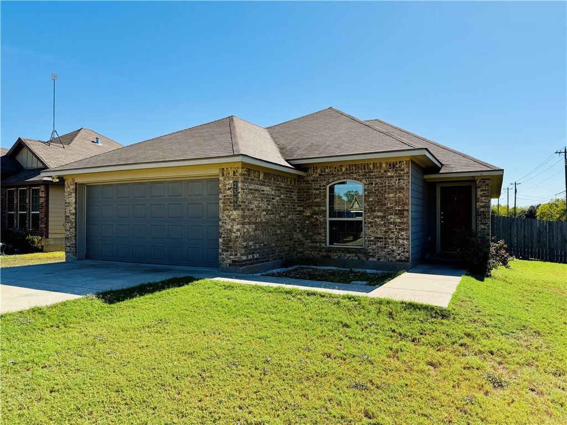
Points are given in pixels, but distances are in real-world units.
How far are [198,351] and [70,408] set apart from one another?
1569 millimetres

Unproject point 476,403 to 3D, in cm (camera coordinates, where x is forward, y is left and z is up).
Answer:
(362, -192, -190)

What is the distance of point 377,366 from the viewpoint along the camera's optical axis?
14.3ft

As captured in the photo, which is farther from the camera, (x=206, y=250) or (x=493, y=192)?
(x=493, y=192)

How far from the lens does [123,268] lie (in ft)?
35.7

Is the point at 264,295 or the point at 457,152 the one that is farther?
the point at 457,152

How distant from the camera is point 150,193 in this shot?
38.0ft

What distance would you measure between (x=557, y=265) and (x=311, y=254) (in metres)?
9.83

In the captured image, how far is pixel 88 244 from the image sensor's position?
12945 millimetres

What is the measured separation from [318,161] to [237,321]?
252 inches

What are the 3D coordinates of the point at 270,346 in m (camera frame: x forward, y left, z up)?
(4.87, 0.17, -1.78)

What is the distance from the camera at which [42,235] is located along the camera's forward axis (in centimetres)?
1731

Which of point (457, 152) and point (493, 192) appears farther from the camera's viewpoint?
point (493, 192)

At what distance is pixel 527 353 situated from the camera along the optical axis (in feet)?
15.9

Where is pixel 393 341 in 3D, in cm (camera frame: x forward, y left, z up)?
(508, -154, -179)

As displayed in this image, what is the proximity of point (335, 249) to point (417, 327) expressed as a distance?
5954 millimetres

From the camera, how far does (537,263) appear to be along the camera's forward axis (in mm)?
14305

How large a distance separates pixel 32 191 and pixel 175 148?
36.3 ft

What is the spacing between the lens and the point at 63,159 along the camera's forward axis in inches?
764

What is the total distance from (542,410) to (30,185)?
2090 centimetres

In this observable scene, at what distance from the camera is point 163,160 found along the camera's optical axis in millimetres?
10461

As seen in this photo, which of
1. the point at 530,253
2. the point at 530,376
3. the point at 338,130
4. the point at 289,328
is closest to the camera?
the point at 530,376

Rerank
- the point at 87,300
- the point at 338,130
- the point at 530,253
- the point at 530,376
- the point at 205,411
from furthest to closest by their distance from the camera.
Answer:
the point at 530,253
the point at 338,130
the point at 87,300
the point at 530,376
the point at 205,411
